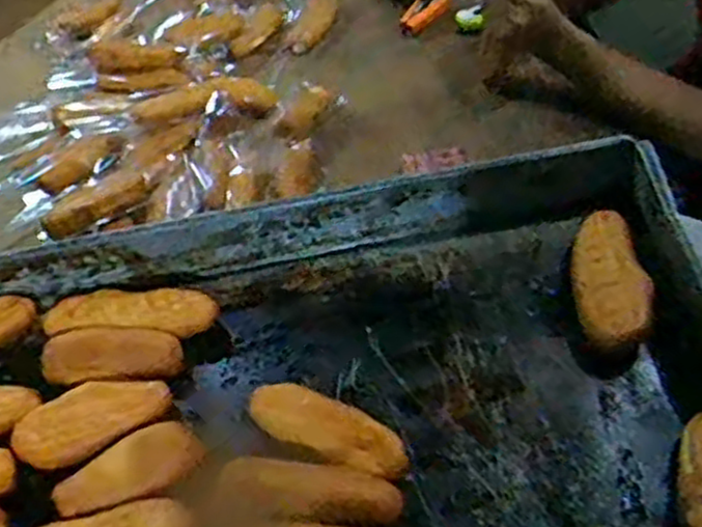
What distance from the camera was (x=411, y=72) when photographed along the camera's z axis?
48.38 inches

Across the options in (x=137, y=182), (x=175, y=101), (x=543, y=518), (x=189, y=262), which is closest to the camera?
(x=543, y=518)

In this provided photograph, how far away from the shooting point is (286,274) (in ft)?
2.275

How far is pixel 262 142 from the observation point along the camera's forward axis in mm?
1039

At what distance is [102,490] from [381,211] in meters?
0.314

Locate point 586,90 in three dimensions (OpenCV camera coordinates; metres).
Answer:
(0.317, -0.233, 1.079)

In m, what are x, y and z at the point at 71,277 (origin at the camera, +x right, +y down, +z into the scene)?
(-0.245, 0.012, 0.681)

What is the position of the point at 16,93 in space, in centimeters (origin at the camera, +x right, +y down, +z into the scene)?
(-47.8, -24.2, 110.8)

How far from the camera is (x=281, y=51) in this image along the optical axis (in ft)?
3.866

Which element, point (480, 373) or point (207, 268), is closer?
point (480, 373)

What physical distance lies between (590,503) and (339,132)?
25.60 inches

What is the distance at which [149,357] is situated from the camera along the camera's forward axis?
0.631 meters

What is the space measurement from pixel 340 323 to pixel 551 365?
0.170 metres

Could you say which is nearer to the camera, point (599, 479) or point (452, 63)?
point (599, 479)

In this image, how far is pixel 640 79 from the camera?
3.442 ft

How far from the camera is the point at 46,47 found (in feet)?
3.622

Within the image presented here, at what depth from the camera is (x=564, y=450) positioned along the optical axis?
56.7 centimetres

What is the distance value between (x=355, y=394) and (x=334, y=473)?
8.7cm

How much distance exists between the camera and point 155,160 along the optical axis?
1.012 meters

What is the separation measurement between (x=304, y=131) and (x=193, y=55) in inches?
8.61

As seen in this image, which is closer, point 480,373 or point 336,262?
point 480,373

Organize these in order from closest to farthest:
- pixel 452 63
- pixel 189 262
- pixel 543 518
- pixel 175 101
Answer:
pixel 543 518 → pixel 189 262 → pixel 175 101 → pixel 452 63

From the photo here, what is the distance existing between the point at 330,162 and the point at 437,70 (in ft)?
0.962
